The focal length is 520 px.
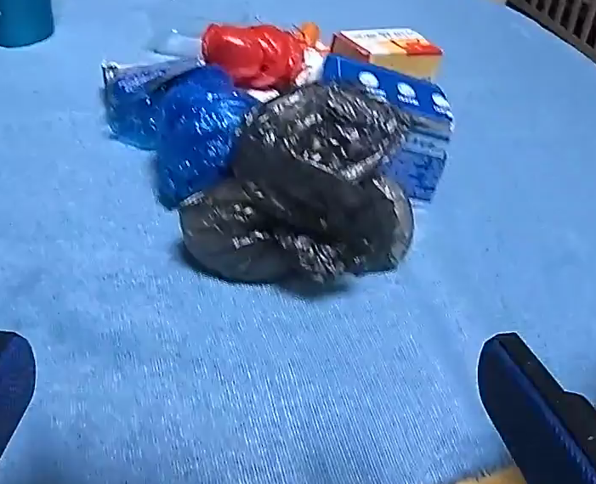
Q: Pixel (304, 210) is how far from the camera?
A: 8.3 inches
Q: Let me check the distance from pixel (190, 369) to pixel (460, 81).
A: 14.4 inches
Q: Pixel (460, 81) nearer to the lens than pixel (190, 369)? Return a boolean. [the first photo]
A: false
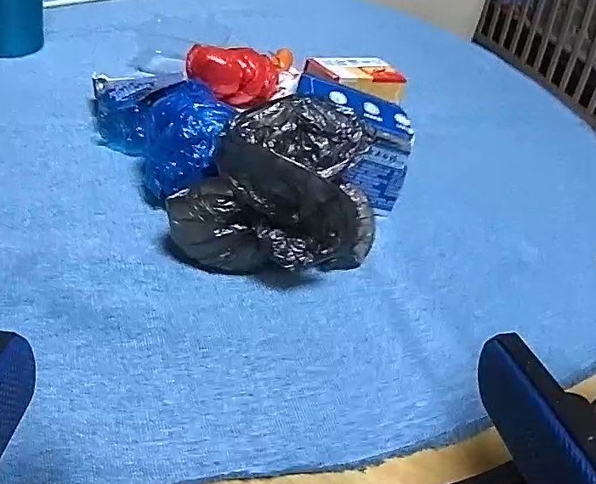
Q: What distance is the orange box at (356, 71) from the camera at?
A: 16.0 inches
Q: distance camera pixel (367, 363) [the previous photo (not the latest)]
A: 8.8 inches
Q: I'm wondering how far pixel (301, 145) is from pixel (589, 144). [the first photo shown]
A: 12.7 inches
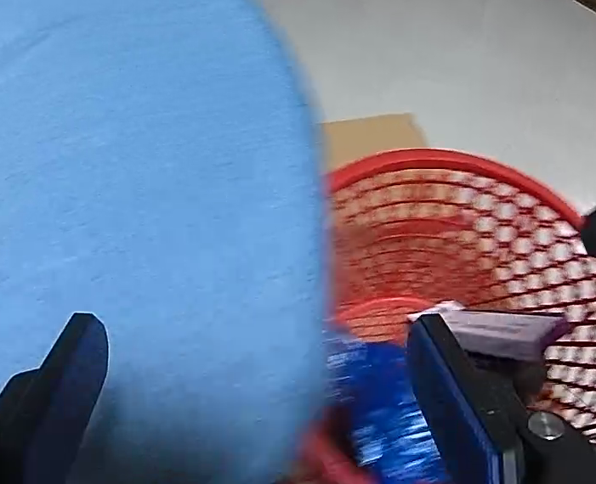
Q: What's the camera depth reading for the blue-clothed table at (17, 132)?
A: 9.9 inches
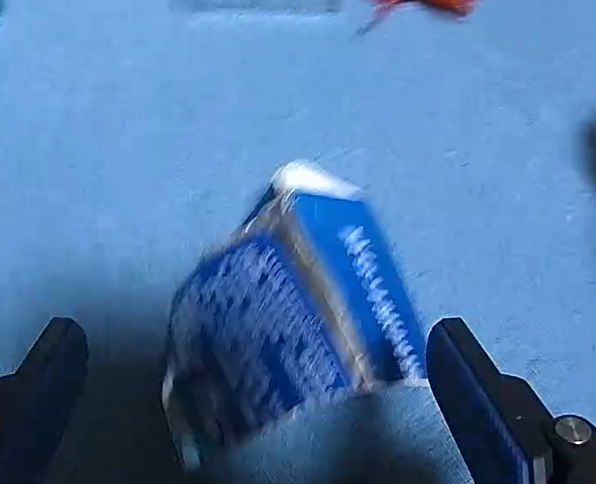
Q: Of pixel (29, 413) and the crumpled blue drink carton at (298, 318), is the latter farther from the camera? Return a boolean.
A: true
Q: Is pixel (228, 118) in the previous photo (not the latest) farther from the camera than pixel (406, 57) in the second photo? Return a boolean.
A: false
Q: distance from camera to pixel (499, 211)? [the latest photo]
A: 6.8 inches
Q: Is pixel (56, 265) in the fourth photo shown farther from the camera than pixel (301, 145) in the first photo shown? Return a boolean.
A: false
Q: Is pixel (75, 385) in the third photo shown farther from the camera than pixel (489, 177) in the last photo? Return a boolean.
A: false
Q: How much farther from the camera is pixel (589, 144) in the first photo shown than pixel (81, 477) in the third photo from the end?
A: 9.3 inches
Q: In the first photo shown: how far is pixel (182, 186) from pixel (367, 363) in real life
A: 4.9 inches
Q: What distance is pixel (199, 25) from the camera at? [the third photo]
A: 12.7 inches
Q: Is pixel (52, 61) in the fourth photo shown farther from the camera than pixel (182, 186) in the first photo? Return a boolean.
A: false
